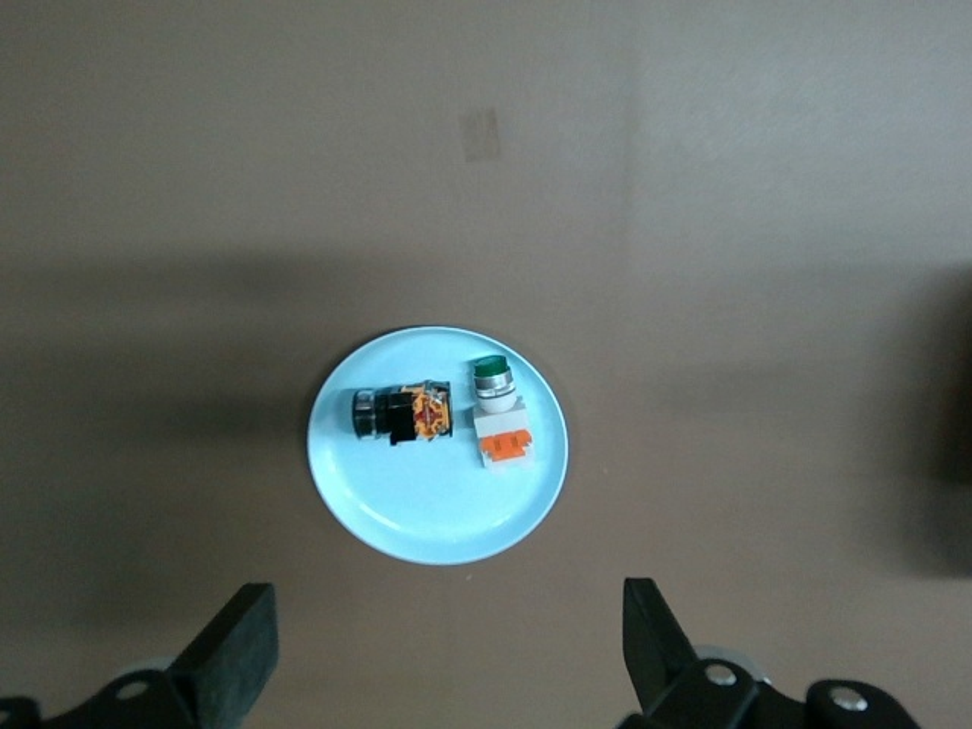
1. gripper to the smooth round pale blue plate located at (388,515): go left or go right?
It's left for the smooth round pale blue plate located at (388,515).
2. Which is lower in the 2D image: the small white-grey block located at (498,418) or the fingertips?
The fingertips are lower in the 2D image.
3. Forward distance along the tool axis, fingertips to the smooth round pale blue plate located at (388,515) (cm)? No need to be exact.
That'd be 28 centimeters.
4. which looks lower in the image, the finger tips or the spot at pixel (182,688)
The spot at pixel (182,688) is lower in the image.
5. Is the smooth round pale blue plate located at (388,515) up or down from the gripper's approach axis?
To aim directly at the smooth round pale blue plate located at (388,515), the end effector must shift, in its own frame, down.
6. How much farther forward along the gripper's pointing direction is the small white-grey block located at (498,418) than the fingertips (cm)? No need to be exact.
About 23 centimeters, forward only.
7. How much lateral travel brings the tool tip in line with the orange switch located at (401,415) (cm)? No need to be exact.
Looks like 5 centimeters left.
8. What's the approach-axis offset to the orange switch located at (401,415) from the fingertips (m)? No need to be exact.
It's 0.23 meters.
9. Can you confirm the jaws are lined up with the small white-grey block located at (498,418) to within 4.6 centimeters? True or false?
true
